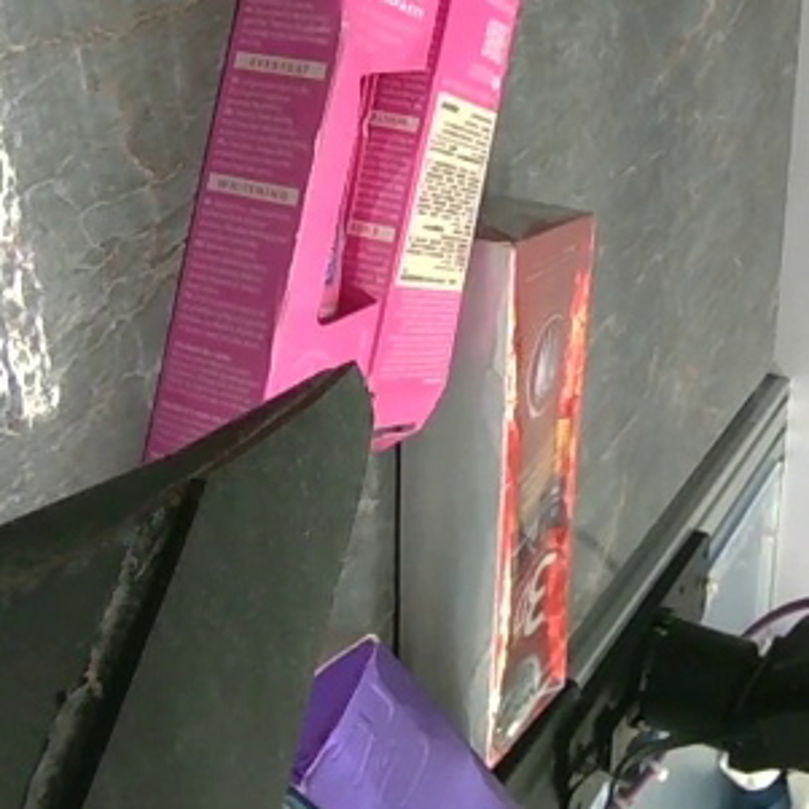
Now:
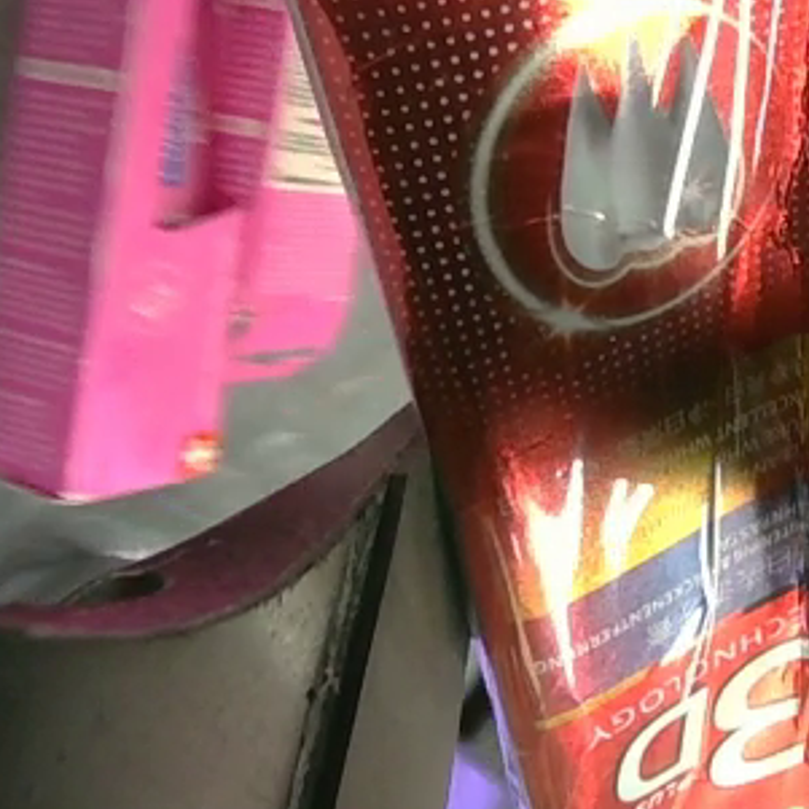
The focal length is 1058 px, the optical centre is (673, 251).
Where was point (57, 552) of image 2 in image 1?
hidden
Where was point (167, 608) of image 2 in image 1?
on the gripper
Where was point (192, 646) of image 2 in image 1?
on the gripper
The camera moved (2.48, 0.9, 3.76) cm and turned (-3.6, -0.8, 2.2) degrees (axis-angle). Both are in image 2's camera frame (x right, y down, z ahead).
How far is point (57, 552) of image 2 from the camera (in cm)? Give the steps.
In image 1: hidden, so can't triangulate
Estimated depth: about 24.5 cm
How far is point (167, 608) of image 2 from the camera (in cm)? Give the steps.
In image 1: it moves with the camera, so can't triangulate
Estimated depth: about 6.6 cm
